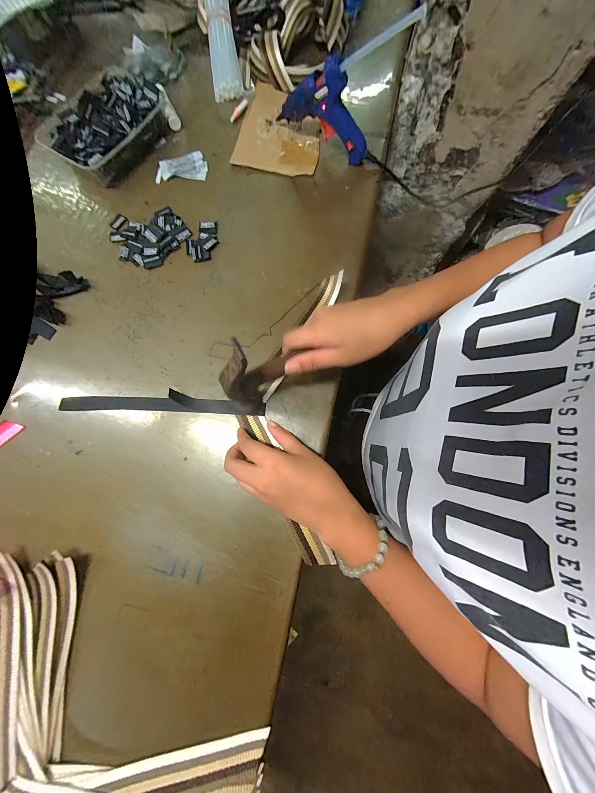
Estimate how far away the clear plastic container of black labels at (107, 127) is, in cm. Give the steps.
Edges: (74, 169), (160, 85)
Actual span ≈ 18.3 cm
Span in the image = √((160 - 74)² + (169 - 85)²) = 120 px
Focal length ≈ 270 px
Depth = focal length × actual span / span in the image = 270 × 18.3 / 120 = 41.2 cm
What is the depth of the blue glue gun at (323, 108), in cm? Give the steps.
Edges: (284, 100), (367, 153)
Actual span ≈ 13.2 cm
Span in the image = √((367 - 284)² + (153 - 100)²) = 98 px
Depth = focal length × actual span / span in the image = 270 × 13.2 / 98 = 36.4 cm
